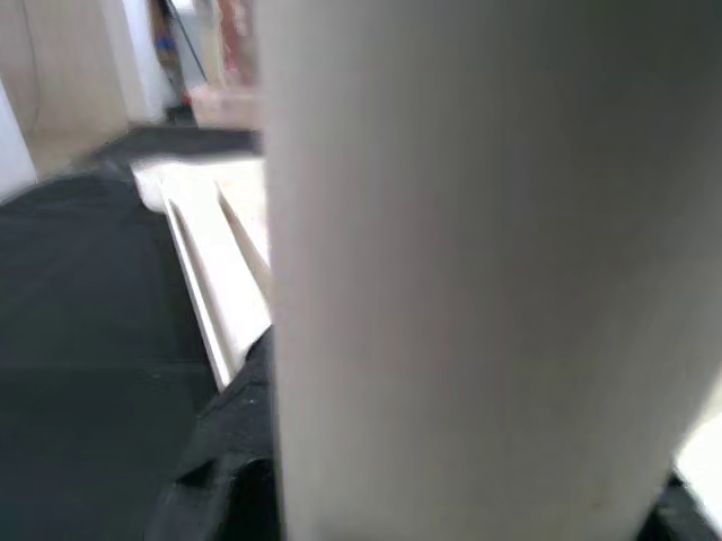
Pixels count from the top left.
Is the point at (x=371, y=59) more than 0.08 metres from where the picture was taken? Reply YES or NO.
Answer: NO.
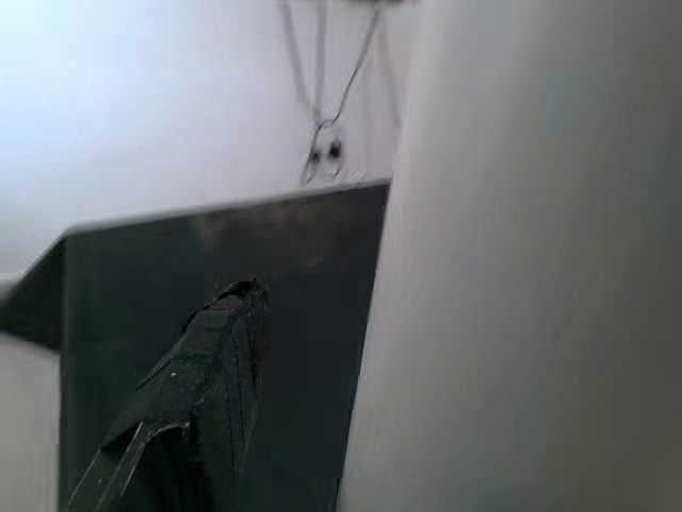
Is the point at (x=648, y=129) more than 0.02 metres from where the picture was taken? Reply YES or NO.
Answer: YES.
